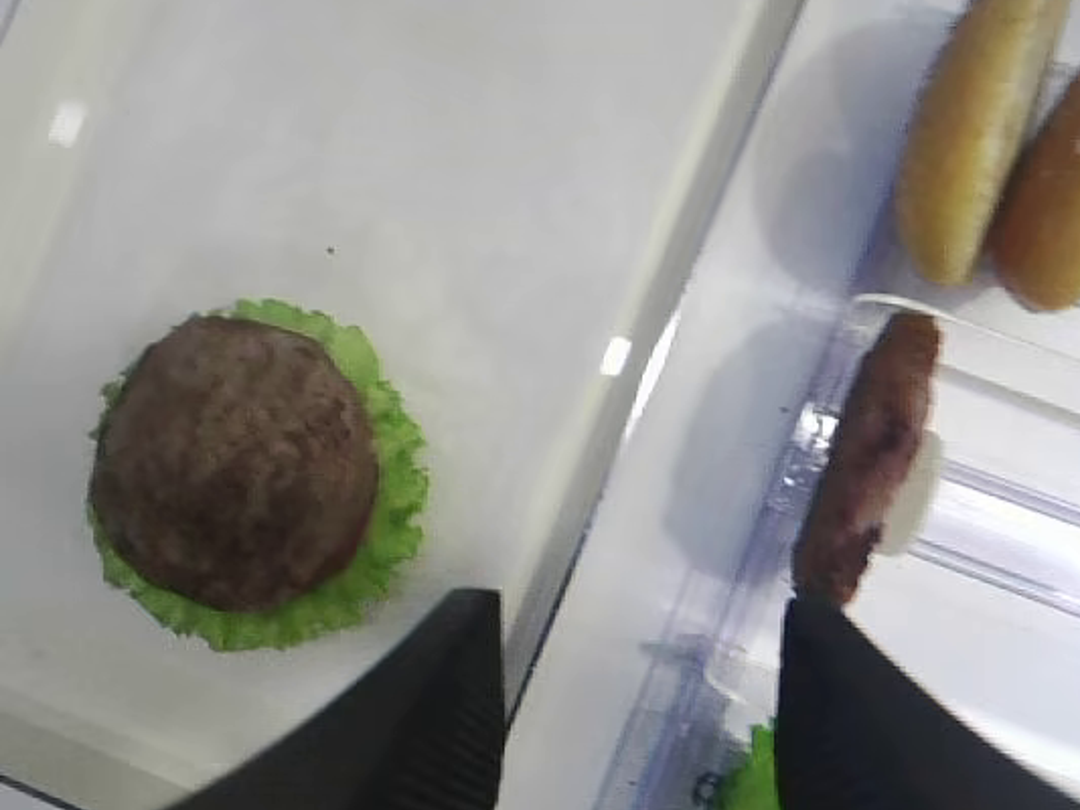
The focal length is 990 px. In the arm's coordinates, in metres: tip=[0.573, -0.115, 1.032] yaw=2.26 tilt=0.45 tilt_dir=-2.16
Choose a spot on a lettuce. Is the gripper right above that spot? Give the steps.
Lettuce: at (339, 604)
Going straight down, the gripper lands at: (733, 543)
Offset right in the image ≈ -0.127 m
Offset up in the image ≈ -0.019 m
Image right, in the arm's axes = (cos(yaw), sin(yaw)) = (cos(2.26), sin(2.26)) = (-0.636, 0.772)
Image up, in the arm's axes = (-sin(yaw), cos(yaw)) = (-0.772, -0.636)
Move = offset right × image right + offset up × image up = -0.127 × (-0.636, 0.772) + (-0.019) × (-0.772, -0.636) = (0.095, -0.086) m
New position = tip + move = (0.573, -0.115) + (0.095, -0.086) = (0.668, -0.201) m
Distance to move = √(0.095² + (-0.086)²) = 0.128 m
Lined up (within 0.02 m)? 0.128 ≥ 0.02, so no
